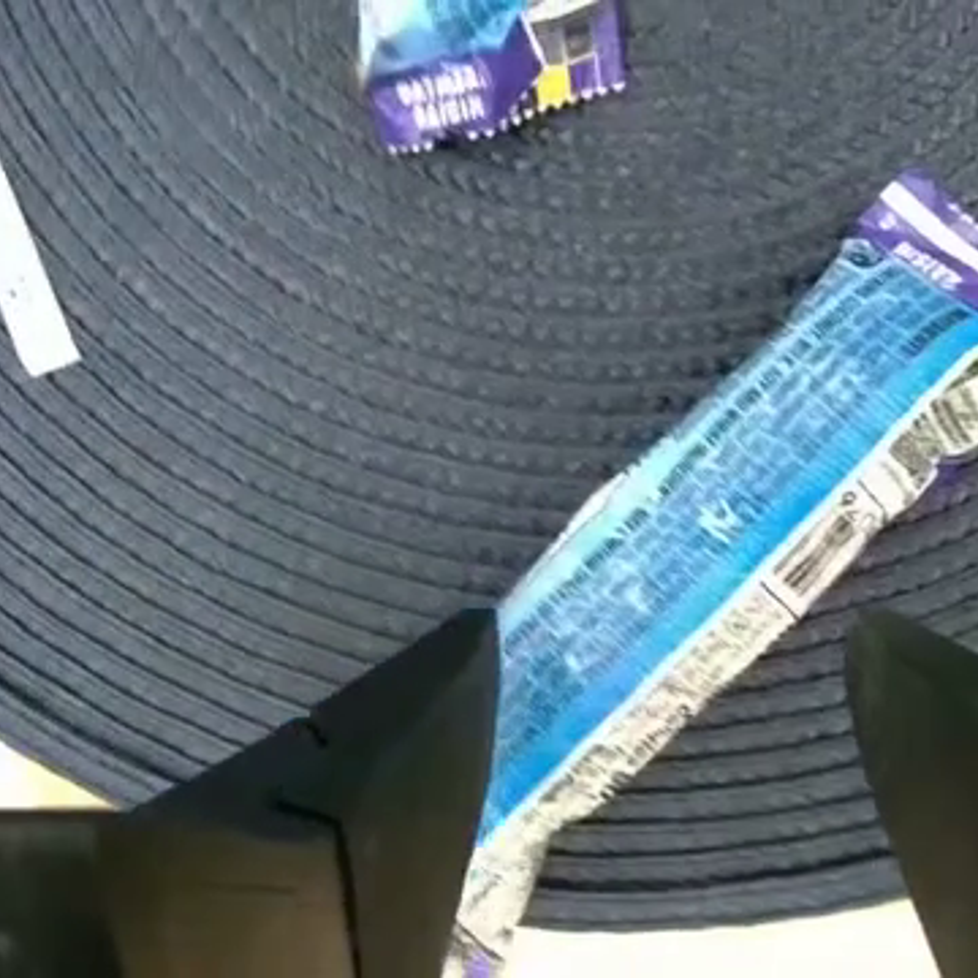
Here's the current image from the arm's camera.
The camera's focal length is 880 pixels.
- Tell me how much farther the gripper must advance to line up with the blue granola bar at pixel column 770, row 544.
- 1.7 centimetres
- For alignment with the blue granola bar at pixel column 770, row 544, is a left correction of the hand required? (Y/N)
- N
